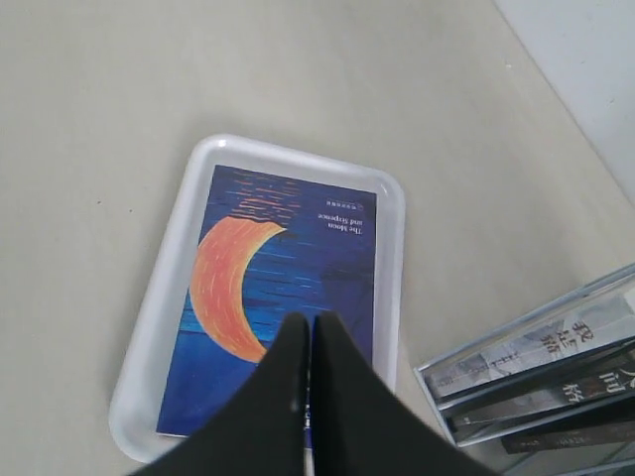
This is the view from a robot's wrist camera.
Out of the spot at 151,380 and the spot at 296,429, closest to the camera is the spot at 296,429.
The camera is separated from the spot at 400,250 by 43 cm.
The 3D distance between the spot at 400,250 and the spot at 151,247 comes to 21 cm.
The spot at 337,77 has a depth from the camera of 51 cm.
